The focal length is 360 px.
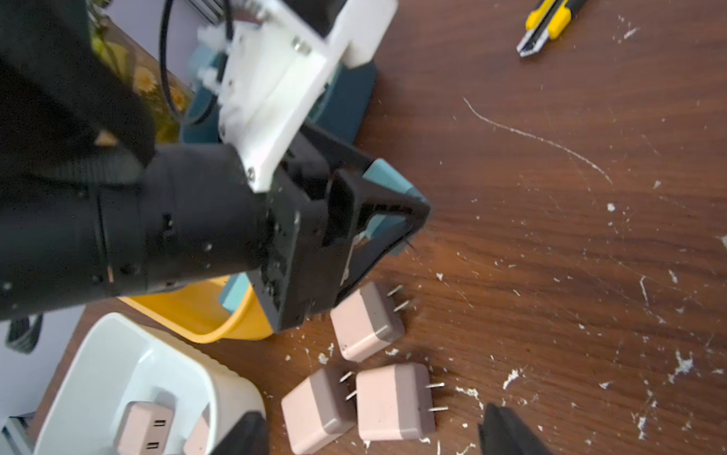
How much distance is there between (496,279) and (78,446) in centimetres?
45.1

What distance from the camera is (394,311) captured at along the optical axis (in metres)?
0.284

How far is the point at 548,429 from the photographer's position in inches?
8.33

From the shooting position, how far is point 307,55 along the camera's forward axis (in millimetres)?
142

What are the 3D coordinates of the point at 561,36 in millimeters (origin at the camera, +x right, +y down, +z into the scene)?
(171, -154, 312)

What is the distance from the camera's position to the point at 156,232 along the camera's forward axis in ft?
0.452

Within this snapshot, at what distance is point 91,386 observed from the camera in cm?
38.9

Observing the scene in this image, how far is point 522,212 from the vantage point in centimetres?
27.0

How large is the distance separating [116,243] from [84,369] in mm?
354

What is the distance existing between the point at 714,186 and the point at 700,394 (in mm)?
113

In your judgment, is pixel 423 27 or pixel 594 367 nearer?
pixel 594 367

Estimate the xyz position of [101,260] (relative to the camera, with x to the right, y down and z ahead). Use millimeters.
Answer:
(-94, 11, 130)

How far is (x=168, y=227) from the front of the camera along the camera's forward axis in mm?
140

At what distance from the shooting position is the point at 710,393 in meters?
0.183

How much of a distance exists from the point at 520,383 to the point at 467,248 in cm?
9.4

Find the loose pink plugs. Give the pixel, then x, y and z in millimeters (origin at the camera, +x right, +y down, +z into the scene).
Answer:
(395,402), at (21, 106, 237)

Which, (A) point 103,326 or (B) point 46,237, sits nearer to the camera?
(B) point 46,237

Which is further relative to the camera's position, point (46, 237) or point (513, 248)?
point (513, 248)
